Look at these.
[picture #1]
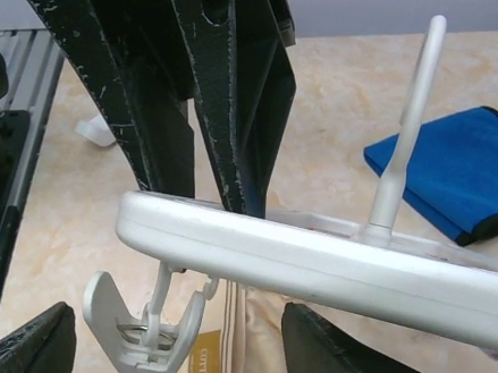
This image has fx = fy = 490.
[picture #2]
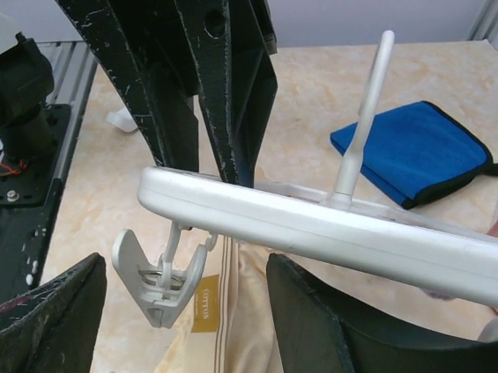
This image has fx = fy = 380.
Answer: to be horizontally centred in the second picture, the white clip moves right.
